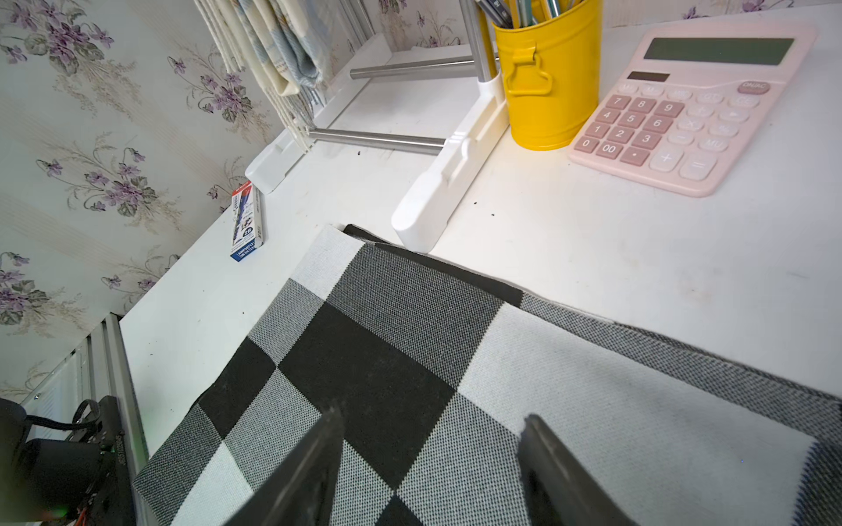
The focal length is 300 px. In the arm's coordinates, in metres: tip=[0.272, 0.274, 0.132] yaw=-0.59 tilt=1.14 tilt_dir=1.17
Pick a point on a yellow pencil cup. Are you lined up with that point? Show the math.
Yellow pencil cup: pixel (551, 51)
Going straight down, the gripper lands at: (499, 462)
Gap right in the image ≈ 0.097 m
Gap up in the image ≈ 0.258 m
Image right, in the arm's axes = (cos(yaw), sin(yaw)) = (cos(-0.59), sin(-0.59)) = (0.831, -0.556)
Image up, in the arm's axes = (-sin(yaw), cos(yaw)) = (0.556, 0.831)
Move = gap right · image right + gap up · image up = 0.097 · (0.831, -0.556) + 0.258 · (0.556, 0.831) = (0.224, 0.160) m
Goal = tip + move = (0.272, 0.274) + (0.224, 0.160) = (0.496, 0.434) m
Length of the move = √(0.224² + 0.160²) = 0.275 m
Lined up (within 0.02 m)? 0.275 ≥ 0.02, so no
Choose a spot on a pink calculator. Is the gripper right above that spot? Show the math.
Pink calculator: pixel (671, 128)
Going straight down, the gripper lands at: (499, 462)
Gap right in the image ≈ 0.179 m
Gap up in the image ≈ 0.218 m
Image right, in the arm's axes = (cos(yaw), sin(yaw)) = (cos(-0.59), sin(-0.59)) = (0.831, -0.556)
Image up, in the arm's axes = (-sin(yaw), cos(yaw)) = (0.556, 0.831)
Move = gap right · image right + gap up · image up = 0.179 · (0.831, -0.556) + 0.218 · (0.556, 0.831) = (0.270, 0.082) m
Goal = tip + move = (0.272, 0.274) + (0.270, 0.082) = (0.542, 0.356) m
Length of the move = √(0.270² + 0.082²) = 0.282 m
Lined up (within 0.02 m)? 0.282 ≥ 0.02, so no
